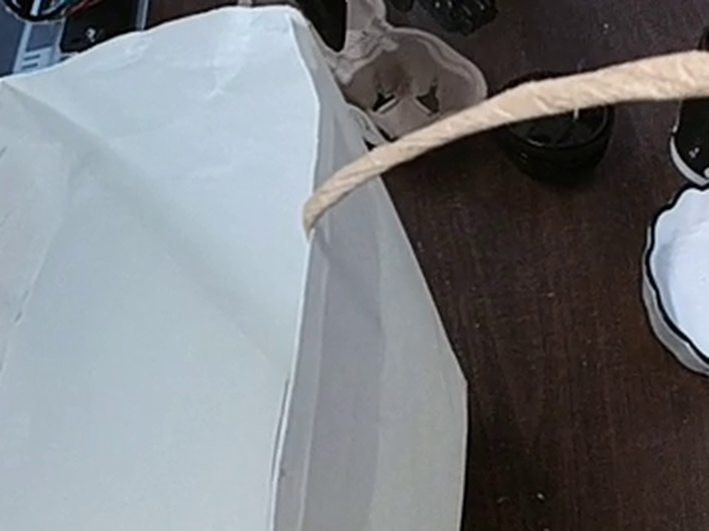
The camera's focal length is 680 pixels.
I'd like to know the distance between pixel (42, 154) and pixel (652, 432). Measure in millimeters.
I get 383 mm.

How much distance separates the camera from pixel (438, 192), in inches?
Pixel (438, 192) sits about 18.9 in away.

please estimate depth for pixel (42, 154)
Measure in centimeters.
It's roughly 21.6 cm from the lens.

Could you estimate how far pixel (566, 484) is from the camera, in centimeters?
Pixel (566, 484) sits about 39.2 cm away.

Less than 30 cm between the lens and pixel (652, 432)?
Nope

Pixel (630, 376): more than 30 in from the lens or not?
Nope

